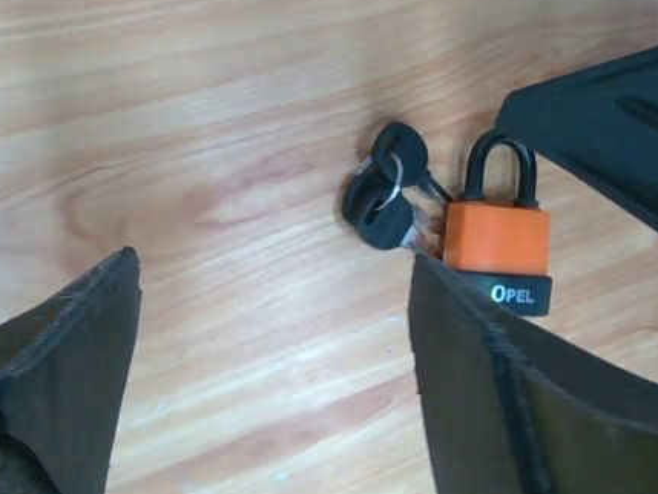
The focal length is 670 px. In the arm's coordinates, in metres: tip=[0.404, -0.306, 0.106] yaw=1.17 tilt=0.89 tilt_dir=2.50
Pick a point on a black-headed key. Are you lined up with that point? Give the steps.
Black-headed key: at (401, 158)
Spot straight below the gripper: (201, 231)
Gap right in the picture ≈ 0.072 m
Gap up in the picture ≈ 0.027 m
Picture right, in the arm's axes = (cos(yaw), sin(yaw)) = (cos(1.17), sin(1.17)) = (0.390, 0.921)
Picture up, in the arm's axes = (-sin(yaw), cos(yaw)) = (-0.921, 0.390)
Move = gap right * picture right + gap up * picture up = 0.072 * (0.390, 0.921) + 0.027 * (-0.921, 0.390) = (0.003, 0.077) m
New position = tip + move = (0.404, -0.306) + (0.003, 0.077) = (0.407, -0.229) m
Distance to move = sqrt(0.003^2 + 0.077^2) = 0.077 m
Lined up (within 0.02 m)? 0.077 >= 0.02, so no
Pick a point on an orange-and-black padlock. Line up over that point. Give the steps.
Orange-and-black padlock: at (496, 235)
Spot straight below the gripper: (201, 231)
Gap right in the picture ≈ 0.109 m
Gap up in the picture ≈ -0.001 m
Picture right, in the arm's axes = (cos(yaw), sin(yaw)) = (cos(1.17), sin(1.17)) = (0.390, 0.921)
Picture up, in the arm's axes = (-sin(yaw), cos(yaw)) = (-0.921, 0.390)
Move = gap right * picture right + gap up * picture up = 0.109 * (0.390, 0.921) + (-0.001) * (-0.921, 0.390) = (0.043, 0.100) m
New position = tip + move = (0.404, -0.306) + (0.043, 0.100) = (0.447, -0.206) m
Distance to move = sqrt(0.043^2 + 0.100^2) = 0.109 m
Lined up already (within 0.02 m)? 0.109 >= 0.02, so no
